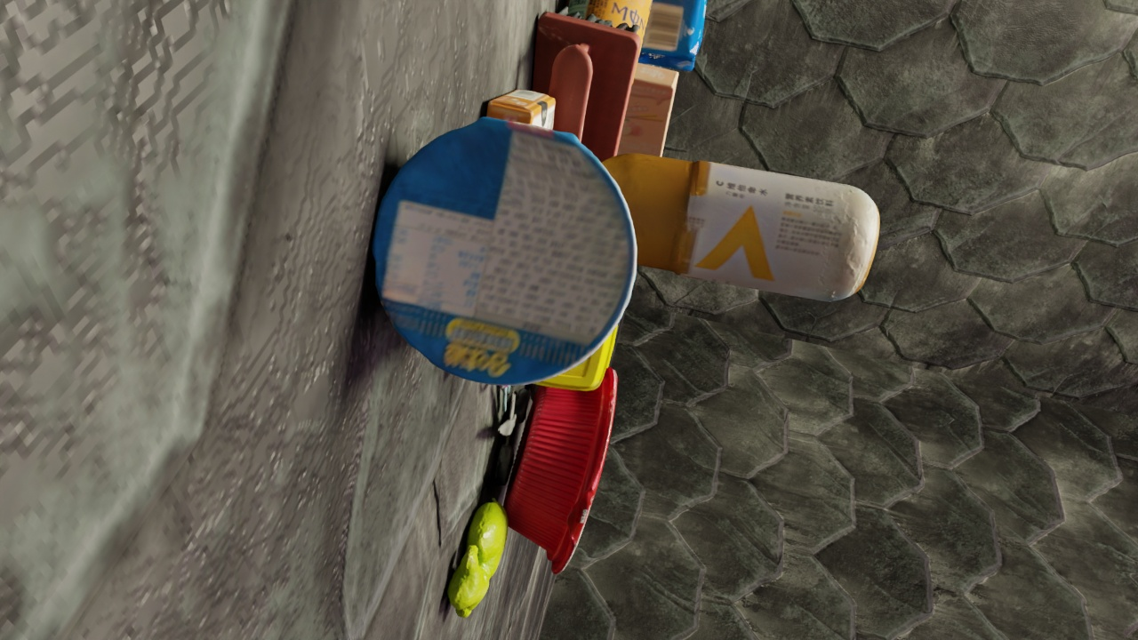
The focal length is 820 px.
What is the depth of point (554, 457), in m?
0.712
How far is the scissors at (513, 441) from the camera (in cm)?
69.8
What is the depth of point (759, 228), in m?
0.442
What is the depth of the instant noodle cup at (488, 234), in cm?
35.2
